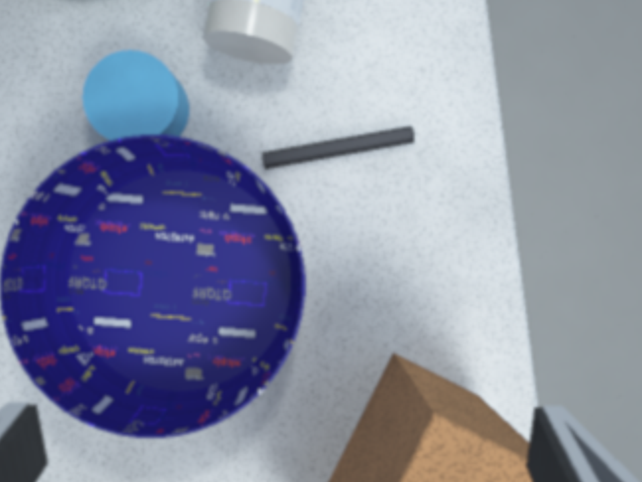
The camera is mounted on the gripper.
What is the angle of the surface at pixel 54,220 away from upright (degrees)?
9°

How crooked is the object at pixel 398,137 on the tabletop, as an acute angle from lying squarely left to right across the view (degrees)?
10°

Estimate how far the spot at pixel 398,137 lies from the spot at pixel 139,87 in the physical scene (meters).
0.13 metres

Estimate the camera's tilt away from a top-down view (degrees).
1°

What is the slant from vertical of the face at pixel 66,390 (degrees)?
3°

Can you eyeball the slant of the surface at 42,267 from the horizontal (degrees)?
79°

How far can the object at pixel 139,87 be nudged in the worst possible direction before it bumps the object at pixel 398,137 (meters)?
0.04 metres

